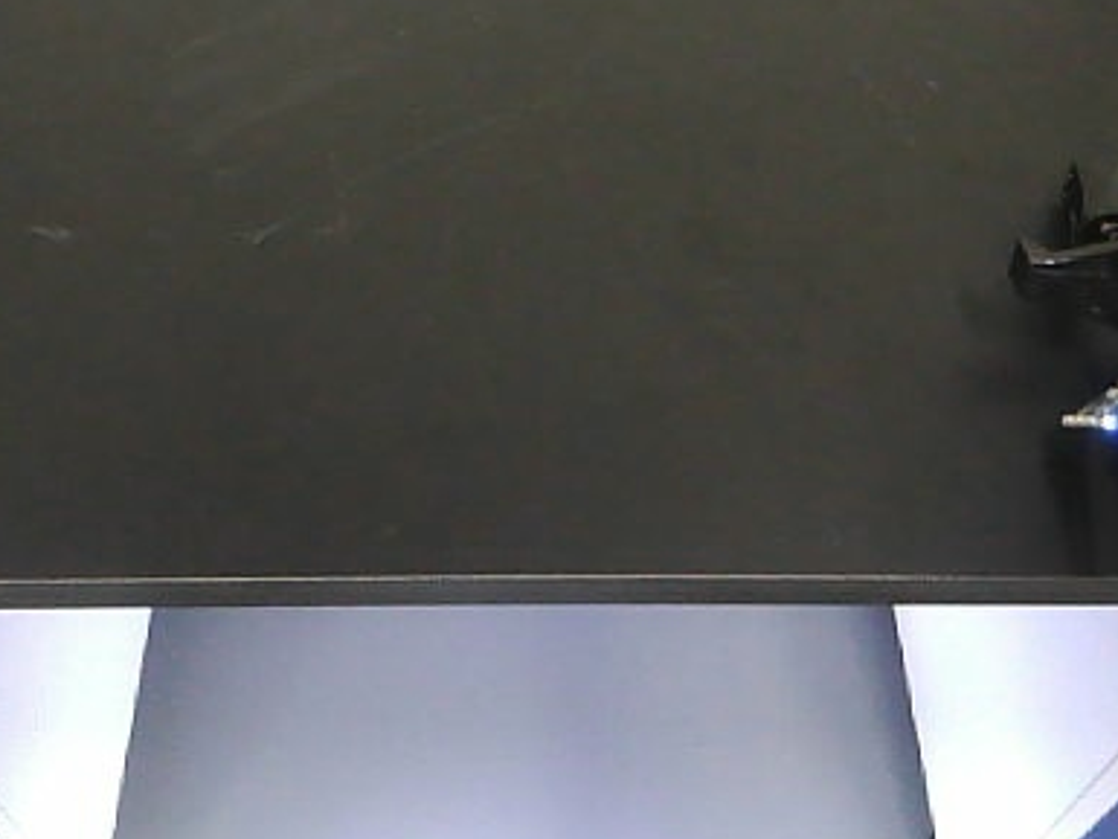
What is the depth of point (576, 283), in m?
0.652
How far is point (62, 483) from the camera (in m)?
0.583
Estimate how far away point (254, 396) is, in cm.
60.8
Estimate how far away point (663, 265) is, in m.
0.660
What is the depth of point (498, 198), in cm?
68.1
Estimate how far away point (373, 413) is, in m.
0.603
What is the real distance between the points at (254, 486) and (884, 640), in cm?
92.4
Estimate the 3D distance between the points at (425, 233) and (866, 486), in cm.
22.8
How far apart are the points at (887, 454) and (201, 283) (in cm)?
30.9
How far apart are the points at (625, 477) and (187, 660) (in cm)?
89.0
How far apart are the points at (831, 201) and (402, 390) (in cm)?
22.2
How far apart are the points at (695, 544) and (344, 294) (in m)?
0.193
